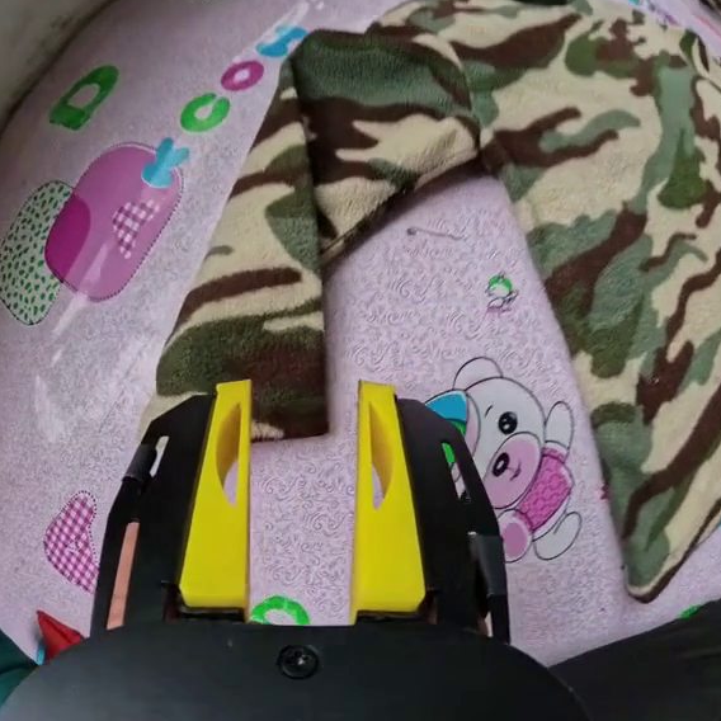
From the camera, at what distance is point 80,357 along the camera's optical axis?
306mm

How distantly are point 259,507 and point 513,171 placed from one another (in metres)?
0.361

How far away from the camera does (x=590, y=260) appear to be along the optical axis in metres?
0.280

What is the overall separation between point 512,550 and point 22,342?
1.913ft

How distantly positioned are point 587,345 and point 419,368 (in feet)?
0.468

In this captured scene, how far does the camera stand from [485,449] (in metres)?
0.282

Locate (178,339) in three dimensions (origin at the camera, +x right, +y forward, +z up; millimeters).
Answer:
(-143, 260, 19)

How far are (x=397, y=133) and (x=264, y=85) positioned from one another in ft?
0.555

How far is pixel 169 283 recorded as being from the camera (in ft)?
1.004

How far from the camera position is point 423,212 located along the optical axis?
0.300 m

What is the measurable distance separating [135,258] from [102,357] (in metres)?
0.109

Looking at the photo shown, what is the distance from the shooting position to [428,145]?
0.268 metres

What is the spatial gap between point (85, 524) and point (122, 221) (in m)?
0.345

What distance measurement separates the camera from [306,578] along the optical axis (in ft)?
0.918

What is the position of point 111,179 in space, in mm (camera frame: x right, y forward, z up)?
(-273, 317, 218)

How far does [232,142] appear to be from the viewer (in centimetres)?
31.5

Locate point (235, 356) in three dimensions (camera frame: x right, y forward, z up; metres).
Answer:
(-0.094, 0.261, 0.005)

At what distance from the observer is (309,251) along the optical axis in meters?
0.266
